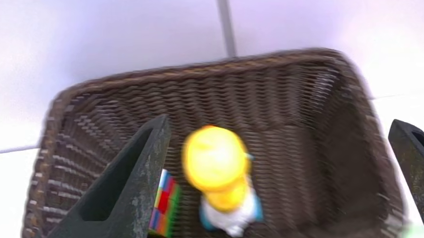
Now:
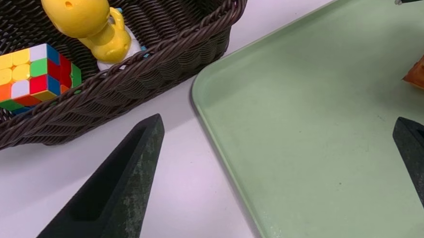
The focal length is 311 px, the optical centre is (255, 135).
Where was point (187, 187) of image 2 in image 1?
out of view
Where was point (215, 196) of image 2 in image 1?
out of view
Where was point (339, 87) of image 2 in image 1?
out of view
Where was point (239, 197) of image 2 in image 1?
out of view
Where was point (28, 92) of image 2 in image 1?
hidden
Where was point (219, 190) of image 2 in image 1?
out of view
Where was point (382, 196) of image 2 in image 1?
out of view
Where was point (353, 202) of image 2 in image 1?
out of view
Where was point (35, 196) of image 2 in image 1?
out of view
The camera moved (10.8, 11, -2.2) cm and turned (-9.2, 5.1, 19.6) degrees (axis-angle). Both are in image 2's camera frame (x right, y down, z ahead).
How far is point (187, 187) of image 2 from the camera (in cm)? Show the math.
Same point in image 1: out of view, so can't triangulate
Depth by eye: about 31.9 cm
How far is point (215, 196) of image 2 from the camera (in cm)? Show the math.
Same point in image 1: out of view, so can't triangulate
Depth by eye: about 31.2 cm
